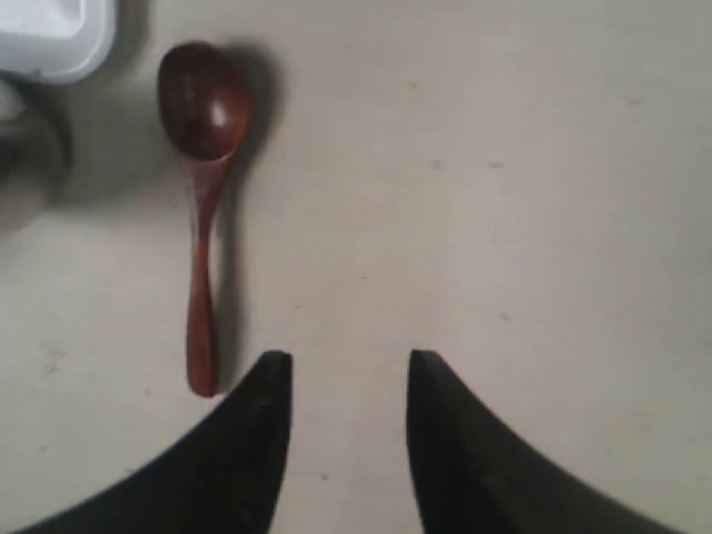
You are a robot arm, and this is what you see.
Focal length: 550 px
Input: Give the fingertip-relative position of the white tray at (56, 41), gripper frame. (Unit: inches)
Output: Left 5.1 inches, up 2.8 inches, forward 6.3 inches
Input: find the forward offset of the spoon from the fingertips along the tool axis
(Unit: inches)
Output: 5.2 inches
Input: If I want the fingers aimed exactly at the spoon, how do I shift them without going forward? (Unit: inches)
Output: Left 2.4 inches, up 1.9 inches
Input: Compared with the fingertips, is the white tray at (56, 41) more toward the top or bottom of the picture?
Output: Top
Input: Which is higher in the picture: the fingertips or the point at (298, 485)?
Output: The fingertips
